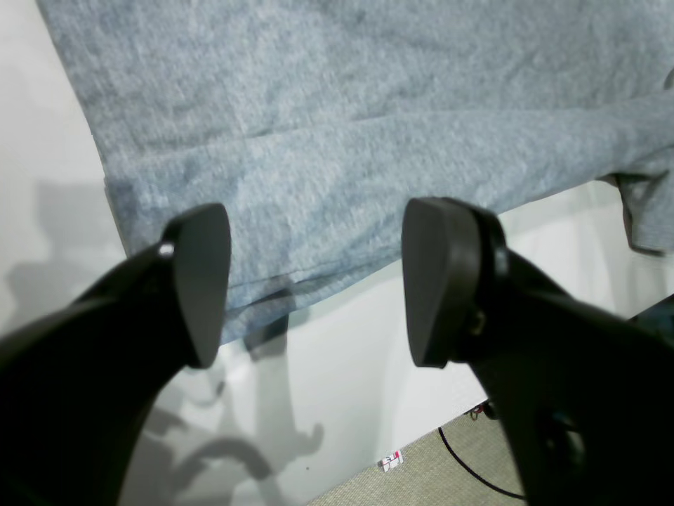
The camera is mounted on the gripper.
- is the spot at pixel (672,223) behind the spot at pixel (302,78) depth-wise
Answer yes or no.
= Yes.
- Report the depth value at the spot at pixel (570,102). (in centimeters) Number only.
= 34.4
- Please determine how far apart the spot at pixel (570,102) and the spot at pixel (672,223) are. (in centimeters) Number only.
= 15.9
